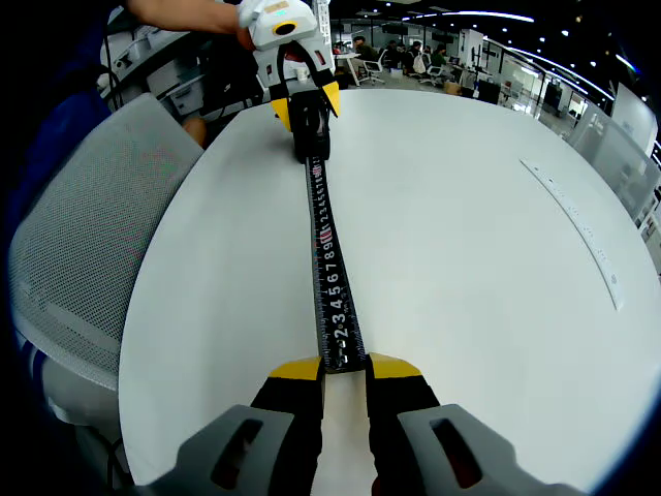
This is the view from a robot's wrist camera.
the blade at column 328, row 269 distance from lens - 0.152 meters.
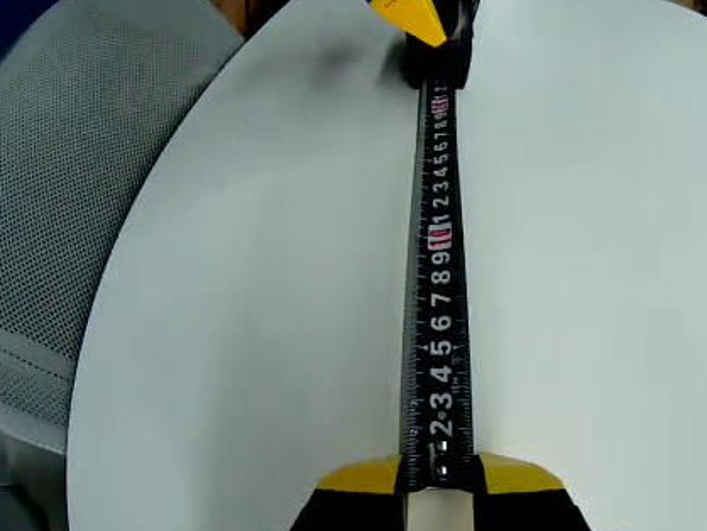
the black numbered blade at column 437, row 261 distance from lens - 0.140 meters.
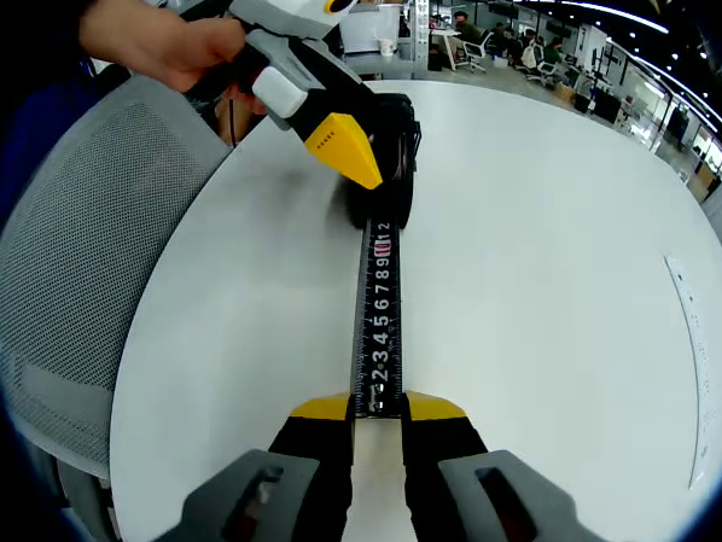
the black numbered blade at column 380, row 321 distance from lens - 0.134 meters.
